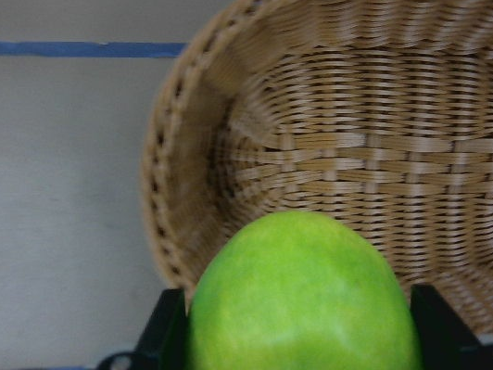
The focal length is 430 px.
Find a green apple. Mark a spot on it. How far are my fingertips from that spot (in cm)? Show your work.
Where the fingertips would meet: at (296, 305), depth ≈ 16.0 cm
Green apple: at (297, 293), depth ≈ 14.0 cm
Ahead = object depth − fingertip depth = 14.0 − 16.0 = -2.0 cm
Right of the fingertips ≈ -0.1 cm
Down from the fingertips ≈ -1.1 cm
Total distance = √(ahead² + right² + down²) = √((-2.0)² + (-0.1)² + (-1.1)²) = 2.3 cm
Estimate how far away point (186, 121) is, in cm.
24.7
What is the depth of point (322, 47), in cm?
29.7
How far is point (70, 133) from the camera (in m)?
0.293
